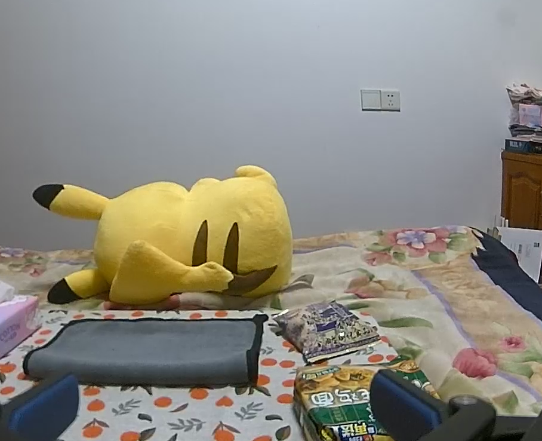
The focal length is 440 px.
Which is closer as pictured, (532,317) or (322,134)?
(532,317)

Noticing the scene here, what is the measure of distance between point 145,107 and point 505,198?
167.6cm

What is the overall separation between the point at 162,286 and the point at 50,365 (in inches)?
11.13

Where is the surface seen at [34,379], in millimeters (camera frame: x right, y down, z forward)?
(-303, 200, 482)

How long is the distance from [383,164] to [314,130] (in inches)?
13.12

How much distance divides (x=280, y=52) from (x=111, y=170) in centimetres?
89.8

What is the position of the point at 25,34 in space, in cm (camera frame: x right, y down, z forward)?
(-113.3, -92.4, 174.2)

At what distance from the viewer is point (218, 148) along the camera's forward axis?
186.6 cm

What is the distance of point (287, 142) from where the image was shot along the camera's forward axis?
1865mm

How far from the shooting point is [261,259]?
2.613ft

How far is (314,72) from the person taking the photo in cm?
181.4

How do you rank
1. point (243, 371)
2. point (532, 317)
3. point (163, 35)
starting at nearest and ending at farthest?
point (243, 371) → point (532, 317) → point (163, 35)

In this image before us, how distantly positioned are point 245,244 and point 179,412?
39.2 cm

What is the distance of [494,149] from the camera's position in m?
1.864

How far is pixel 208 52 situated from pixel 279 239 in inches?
50.01

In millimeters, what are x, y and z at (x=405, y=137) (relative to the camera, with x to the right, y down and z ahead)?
(590, -372, 1862)

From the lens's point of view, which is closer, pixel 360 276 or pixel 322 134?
pixel 360 276

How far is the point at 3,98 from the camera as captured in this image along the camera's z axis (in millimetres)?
1793

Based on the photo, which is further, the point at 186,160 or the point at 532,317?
the point at 186,160

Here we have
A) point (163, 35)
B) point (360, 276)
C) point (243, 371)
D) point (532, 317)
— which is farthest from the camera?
point (163, 35)

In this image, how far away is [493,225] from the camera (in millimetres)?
1933

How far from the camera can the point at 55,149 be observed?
184.7 centimetres

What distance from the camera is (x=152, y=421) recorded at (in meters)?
0.414
